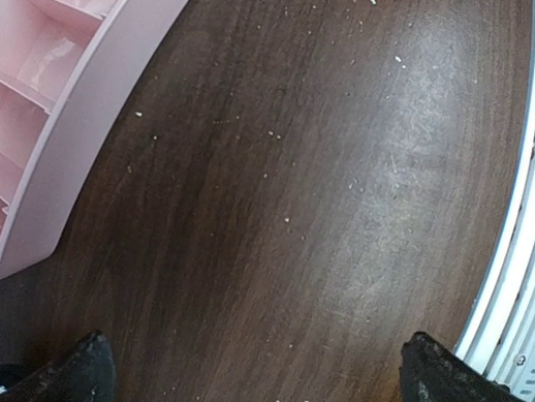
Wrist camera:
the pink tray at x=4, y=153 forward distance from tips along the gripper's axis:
15.5 cm
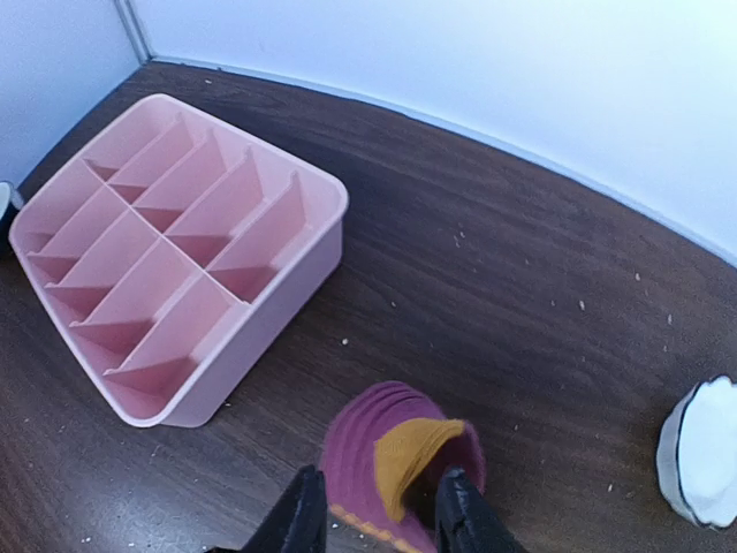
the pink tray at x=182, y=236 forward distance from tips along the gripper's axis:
23.9 cm
